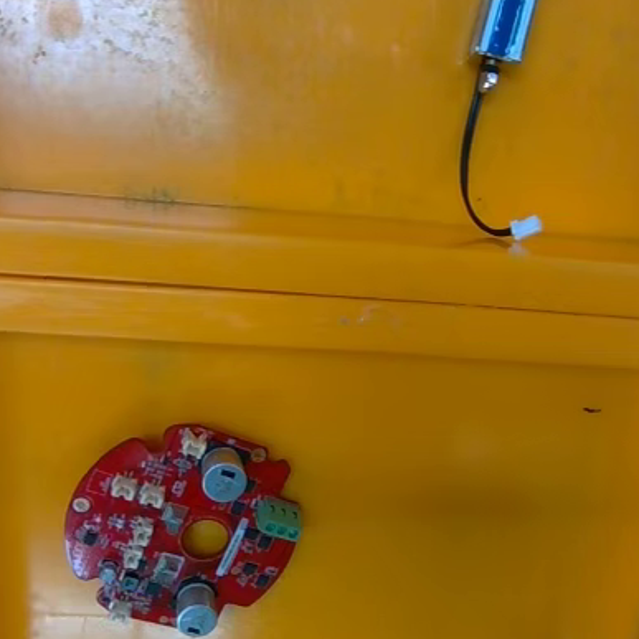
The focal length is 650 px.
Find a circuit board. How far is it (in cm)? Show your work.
Pixel: (131, 522)
Edges: (69, 554), (279, 498)
Size in the image = √((279 - 69)² + (554 - 498)²) = 217 px
True size ≈ 8.5 cm
Distance = focal length · true size / size in the image = 650 · 8.5 / 217 = 25.5 cm
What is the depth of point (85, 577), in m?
0.257
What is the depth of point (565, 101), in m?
0.229
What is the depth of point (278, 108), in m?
0.223
